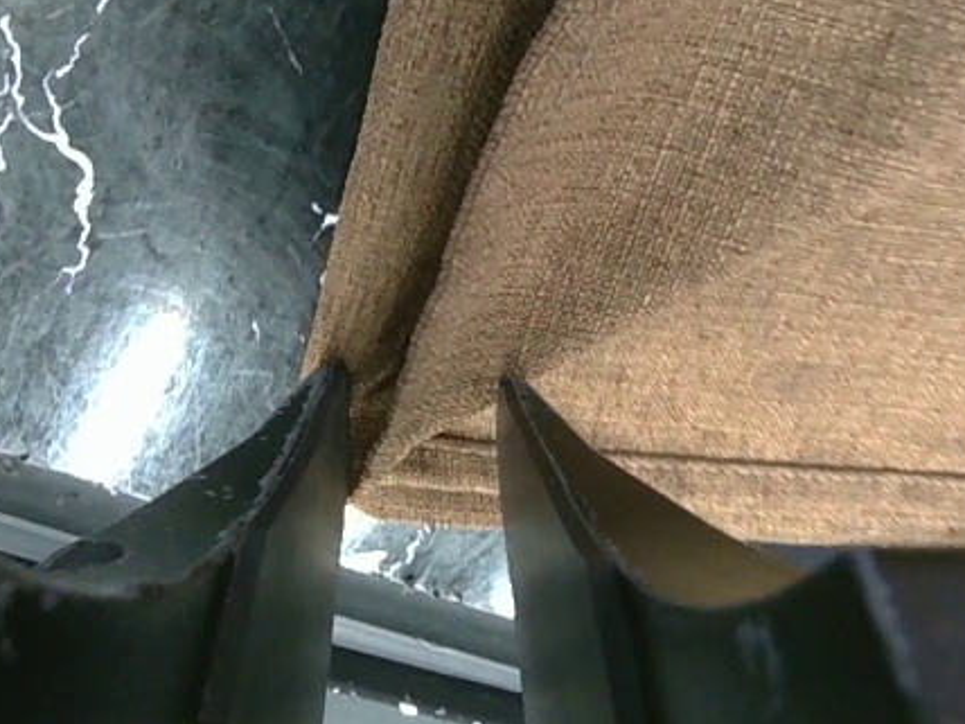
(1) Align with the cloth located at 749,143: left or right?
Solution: right
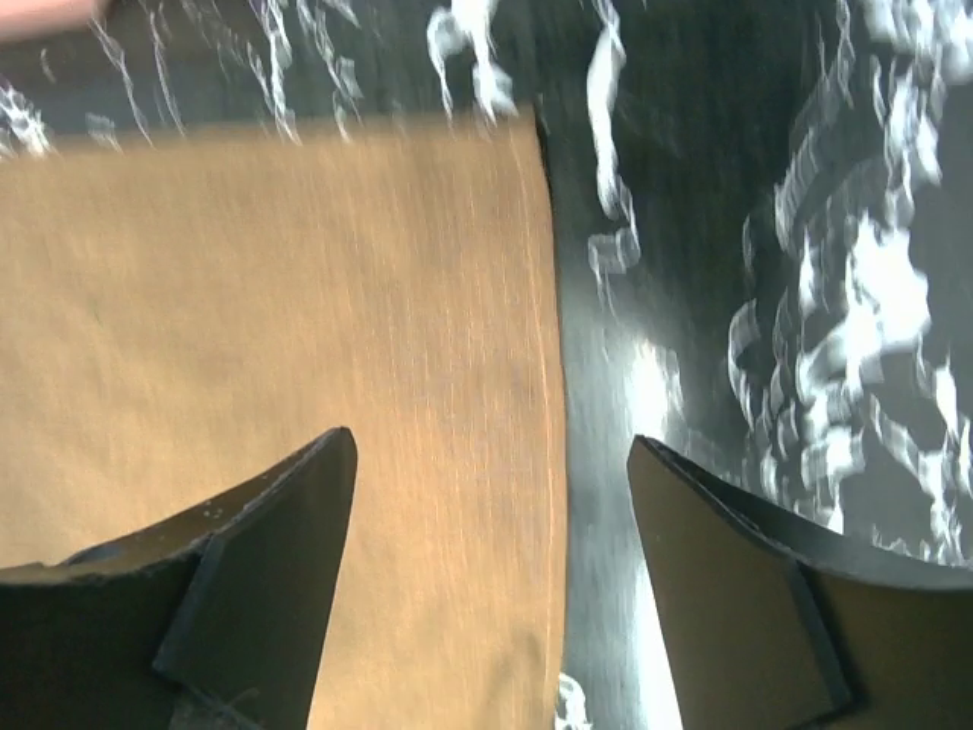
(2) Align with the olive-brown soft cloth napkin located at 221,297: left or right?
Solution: left
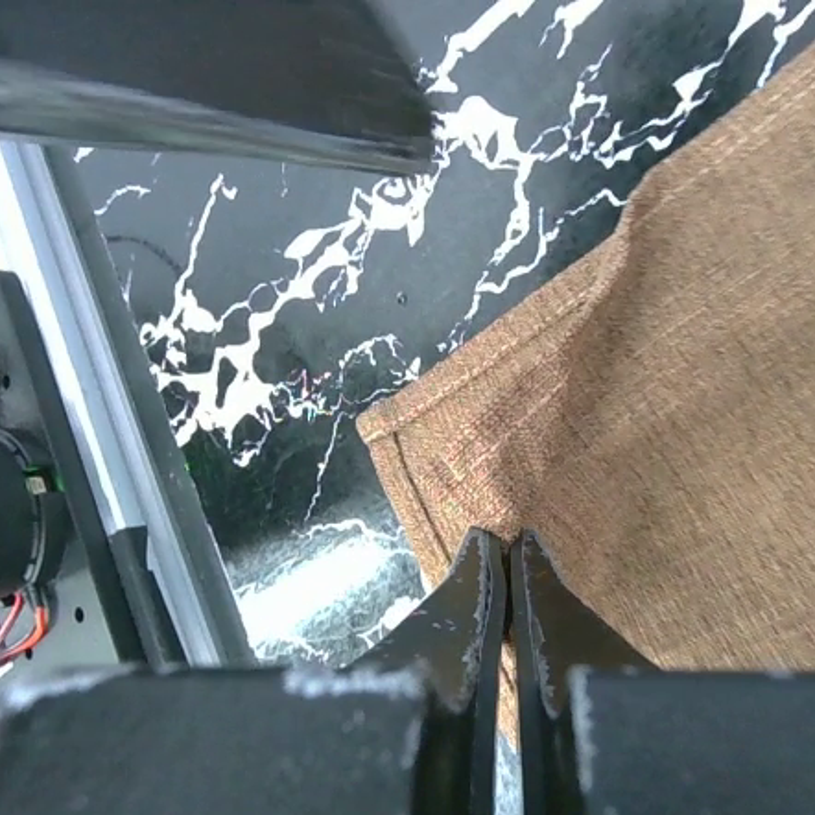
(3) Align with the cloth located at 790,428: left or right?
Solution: right
